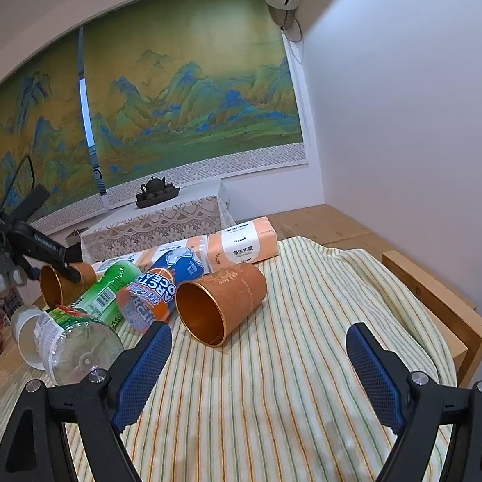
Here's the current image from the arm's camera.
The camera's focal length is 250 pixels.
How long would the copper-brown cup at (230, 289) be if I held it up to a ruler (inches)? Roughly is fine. Roughly 4 in at its longest.
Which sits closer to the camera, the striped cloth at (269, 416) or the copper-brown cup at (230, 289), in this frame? The striped cloth sits closer.
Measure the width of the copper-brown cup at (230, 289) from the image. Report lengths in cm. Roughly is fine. Roughly 6 cm.
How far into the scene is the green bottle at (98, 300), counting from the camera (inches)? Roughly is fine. 11 in from the camera.
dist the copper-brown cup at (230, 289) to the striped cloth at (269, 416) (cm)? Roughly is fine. Roughly 12 cm.
